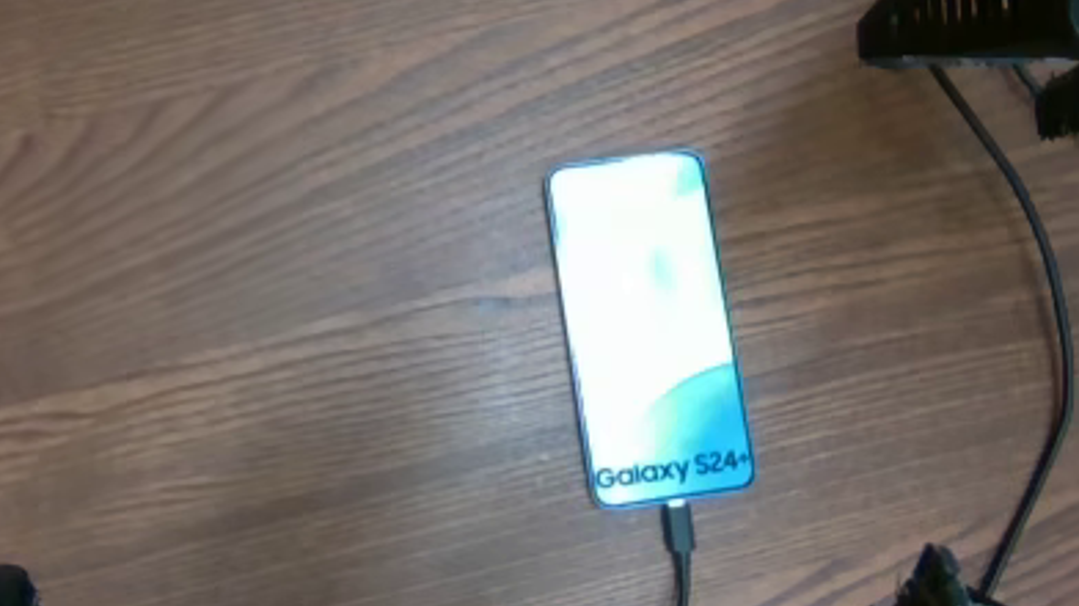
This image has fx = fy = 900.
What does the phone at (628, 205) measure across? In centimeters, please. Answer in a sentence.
The width across the phone at (628, 205) works out to 7.4 cm.

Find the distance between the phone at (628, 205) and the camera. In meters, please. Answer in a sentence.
The distance from the camera to the phone at (628, 205) is 0.415 m.

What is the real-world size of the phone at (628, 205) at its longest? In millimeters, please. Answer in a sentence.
From one end to the other, the phone at (628, 205) is roughly 155 mm.

